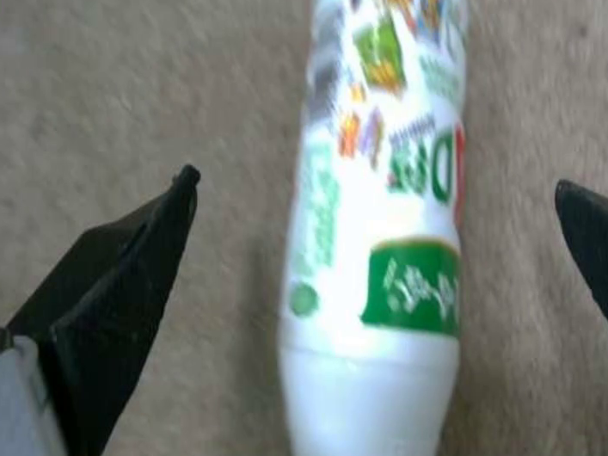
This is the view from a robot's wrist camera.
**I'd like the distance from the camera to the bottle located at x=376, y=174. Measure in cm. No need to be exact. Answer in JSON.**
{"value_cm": 11}

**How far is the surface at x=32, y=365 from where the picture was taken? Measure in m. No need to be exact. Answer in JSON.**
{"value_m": 0.07}

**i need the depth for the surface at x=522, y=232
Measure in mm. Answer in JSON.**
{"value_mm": 158}

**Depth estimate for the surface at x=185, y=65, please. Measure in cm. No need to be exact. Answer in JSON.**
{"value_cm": 20}

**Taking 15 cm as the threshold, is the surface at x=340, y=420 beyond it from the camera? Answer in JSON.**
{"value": false}

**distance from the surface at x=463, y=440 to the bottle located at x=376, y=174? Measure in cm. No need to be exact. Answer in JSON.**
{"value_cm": 9}

